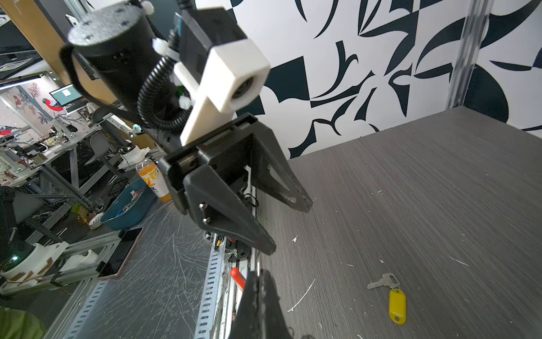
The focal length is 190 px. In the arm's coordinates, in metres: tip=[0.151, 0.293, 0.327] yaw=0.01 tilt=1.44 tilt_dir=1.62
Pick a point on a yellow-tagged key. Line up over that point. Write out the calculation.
Yellow-tagged key: at (398, 298)
Going straight down, the gripper lands: below the image
Offset right in the image ≈ 0.149 m
Offset up in the image ≈ 0.096 m
Image right, in the arm's axes = (cos(yaw), sin(yaw)) = (cos(0.01), sin(0.01)) = (1.000, 0.010)
Image up, in the arm's axes = (-sin(yaw), cos(yaw)) = (-0.010, 1.000)
Move = offset right × image right + offset up × image up = 0.149 × (1.000, 0.010) + 0.096 × (-0.010, 1.000) = (0.148, 0.097) m
Target = tip + move = (0.151, 0.293) + (0.148, 0.097) = (0.299, 0.390) m
Length of the move = √(0.148² + 0.097²) = 0.177 m
Lined up before moving (within 0.02 m)? 0.177 ≥ 0.02, so no
